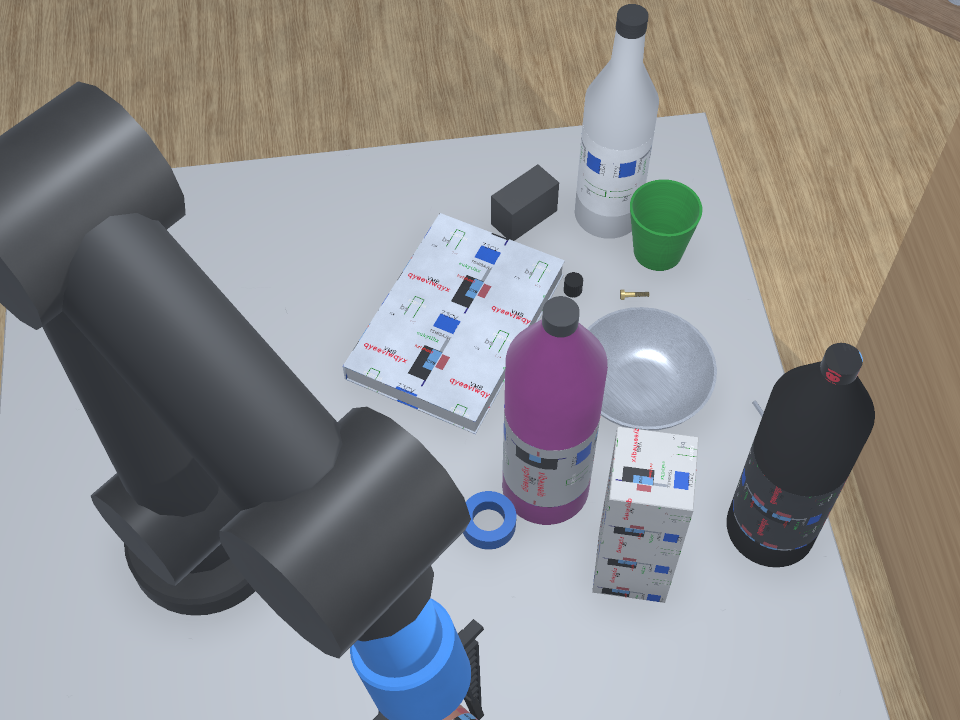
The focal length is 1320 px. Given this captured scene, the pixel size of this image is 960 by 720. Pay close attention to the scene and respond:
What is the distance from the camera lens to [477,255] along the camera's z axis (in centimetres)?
145.2

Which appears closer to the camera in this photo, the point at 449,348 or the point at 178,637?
the point at 178,637

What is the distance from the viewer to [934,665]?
197.6 centimetres

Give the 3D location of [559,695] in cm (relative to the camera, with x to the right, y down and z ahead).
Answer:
(7.3, 30.9, 121.7)

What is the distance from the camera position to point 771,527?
1.217 metres

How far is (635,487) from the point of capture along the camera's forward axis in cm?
110.4

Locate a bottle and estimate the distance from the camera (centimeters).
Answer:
(617, 132), 134.8 centimeters

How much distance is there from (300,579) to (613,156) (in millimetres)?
731

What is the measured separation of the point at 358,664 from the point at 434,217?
2.226ft

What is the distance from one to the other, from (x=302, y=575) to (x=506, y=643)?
0.499 m

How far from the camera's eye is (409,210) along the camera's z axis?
1520mm

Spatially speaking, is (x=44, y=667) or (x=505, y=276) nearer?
(x=44, y=667)

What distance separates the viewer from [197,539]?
1.158 meters

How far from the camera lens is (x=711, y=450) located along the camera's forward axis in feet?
4.438

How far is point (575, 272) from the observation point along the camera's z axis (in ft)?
4.750

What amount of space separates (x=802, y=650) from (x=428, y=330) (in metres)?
0.495

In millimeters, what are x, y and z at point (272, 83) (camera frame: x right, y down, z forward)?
(-425, -567, 2709)

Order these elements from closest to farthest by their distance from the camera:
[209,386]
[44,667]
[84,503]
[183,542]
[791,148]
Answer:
[209,386]
[183,542]
[44,667]
[84,503]
[791,148]
